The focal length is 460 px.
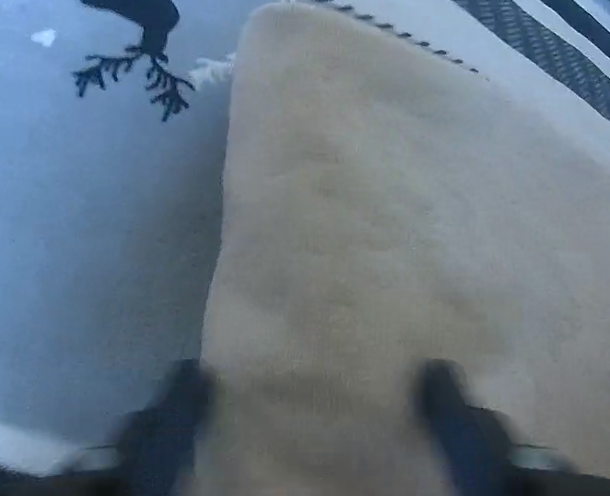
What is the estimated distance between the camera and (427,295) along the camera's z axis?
4.96 inches

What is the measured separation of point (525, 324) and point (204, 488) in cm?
11.5

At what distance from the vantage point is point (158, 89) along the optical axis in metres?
0.167

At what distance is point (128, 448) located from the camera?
74mm

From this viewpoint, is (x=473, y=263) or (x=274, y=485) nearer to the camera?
(x=274, y=485)

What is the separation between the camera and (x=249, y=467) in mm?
98

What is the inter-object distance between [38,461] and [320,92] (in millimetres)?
138

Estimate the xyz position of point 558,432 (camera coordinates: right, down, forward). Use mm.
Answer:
(97, 71, 145)

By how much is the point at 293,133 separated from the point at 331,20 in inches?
1.78

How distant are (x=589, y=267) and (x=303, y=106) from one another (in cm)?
13.7

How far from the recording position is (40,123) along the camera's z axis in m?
0.142

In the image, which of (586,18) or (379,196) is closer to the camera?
(379,196)

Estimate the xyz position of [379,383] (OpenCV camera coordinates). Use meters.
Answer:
(0.019, 0.034, 0.112)

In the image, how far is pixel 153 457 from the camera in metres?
0.075

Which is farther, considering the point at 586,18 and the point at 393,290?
the point at 586,18

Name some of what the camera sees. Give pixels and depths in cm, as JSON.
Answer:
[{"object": "beige sweater", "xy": [396, 258], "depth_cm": 12.4}]

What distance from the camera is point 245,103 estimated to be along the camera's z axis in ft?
0.405

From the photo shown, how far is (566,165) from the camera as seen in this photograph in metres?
0.172
